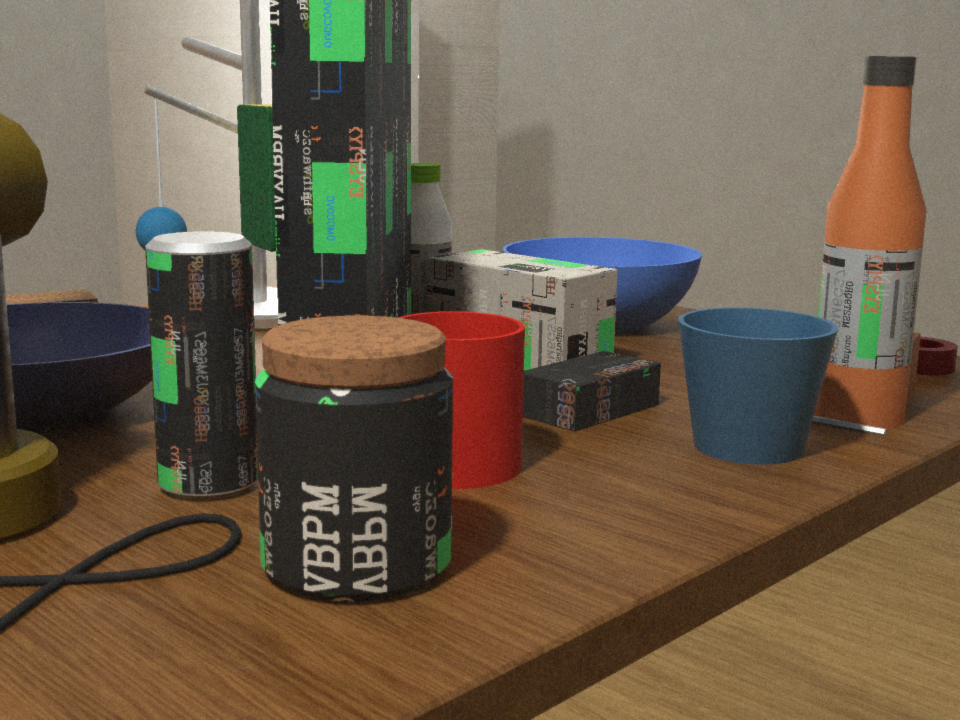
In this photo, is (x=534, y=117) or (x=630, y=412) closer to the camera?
(x=630, y=412)

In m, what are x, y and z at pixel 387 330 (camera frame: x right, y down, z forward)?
(-0.040, -0.013, 0.516)

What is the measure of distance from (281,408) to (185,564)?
0.10m

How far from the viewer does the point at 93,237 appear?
349.8 centimetres

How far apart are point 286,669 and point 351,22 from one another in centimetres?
38.2

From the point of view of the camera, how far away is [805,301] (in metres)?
3.66

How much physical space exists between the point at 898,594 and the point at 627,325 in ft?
5.36

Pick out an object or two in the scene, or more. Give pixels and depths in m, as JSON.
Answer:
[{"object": "jar", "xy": [354, 456], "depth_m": 0.478}, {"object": "bottle", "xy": [874, 256], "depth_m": 0.729}]

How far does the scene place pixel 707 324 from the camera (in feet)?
2.40

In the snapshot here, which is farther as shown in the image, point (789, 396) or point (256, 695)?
point (789, 396)

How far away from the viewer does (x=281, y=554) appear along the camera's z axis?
500mm

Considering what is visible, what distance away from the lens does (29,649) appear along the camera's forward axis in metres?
0.46

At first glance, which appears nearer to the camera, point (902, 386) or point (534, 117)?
point (902, 386)

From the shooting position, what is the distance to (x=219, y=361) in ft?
1.95

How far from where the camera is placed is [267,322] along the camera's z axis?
3.299ft

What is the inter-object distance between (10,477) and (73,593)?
0.08m

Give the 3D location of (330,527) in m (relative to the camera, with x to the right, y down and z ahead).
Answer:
(-0.061, 0.069, 0.486)

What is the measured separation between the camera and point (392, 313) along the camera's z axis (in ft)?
2.70
